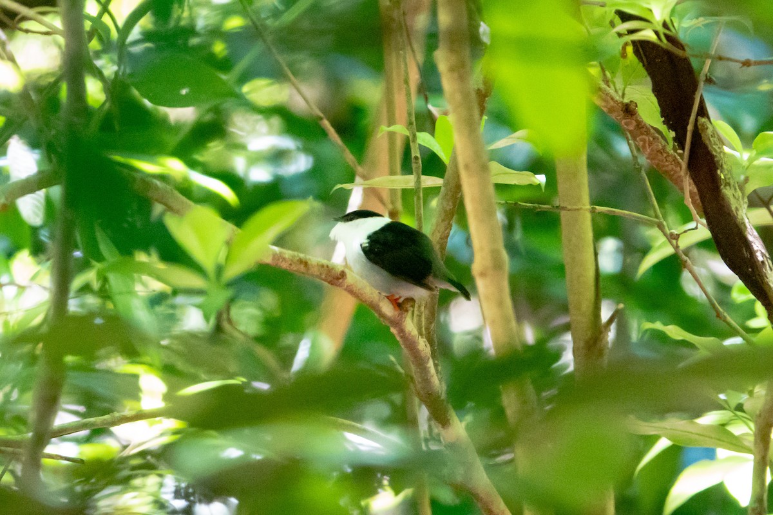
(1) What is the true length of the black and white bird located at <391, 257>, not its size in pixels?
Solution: 3.8 in
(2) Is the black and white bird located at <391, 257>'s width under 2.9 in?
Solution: yes
